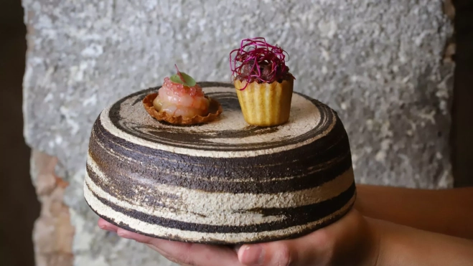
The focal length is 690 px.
What is the distance between the camera and the tartlet pastry shell? A rough figure will do. Don't use digits.
four hundred twenty-four millimetres
Longest visible extent of the tartlet pastry shell? A rough figure will do. Don't use digits.
forty-seven millimetres
The appetizer at (262, 82): how long? A rough figure will do. Don't use digits.
fifty-four millimetres
To pick up the red sprout garnish at (258, 58), how wide is it across? A rough figure will do. Don't use digits.
thirty-seven millimetres
What width must the gripper clear to close on the appetizer at (262, 82)? A rough figure will do. Don't use digits.
thirty-six millimetres
Tell me how far into the scene the appetizer at (262, 82) sits, measured from the camera. A rough figure will do. Don't use digits.
four hundred twenty-one millimetres
